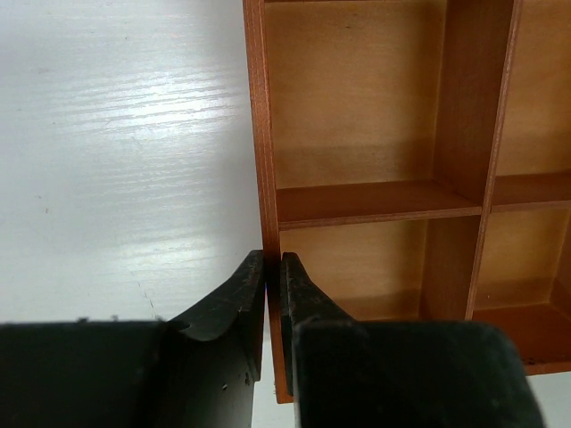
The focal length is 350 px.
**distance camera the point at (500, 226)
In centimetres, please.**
~18.9 centimetres

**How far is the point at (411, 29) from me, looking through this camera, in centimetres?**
~15.2 centimetres

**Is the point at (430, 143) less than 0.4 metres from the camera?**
yes

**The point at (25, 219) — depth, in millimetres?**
~169 millimetres

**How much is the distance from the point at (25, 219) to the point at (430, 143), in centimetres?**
~20.2 centimetres

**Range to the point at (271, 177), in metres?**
~0.121 metres

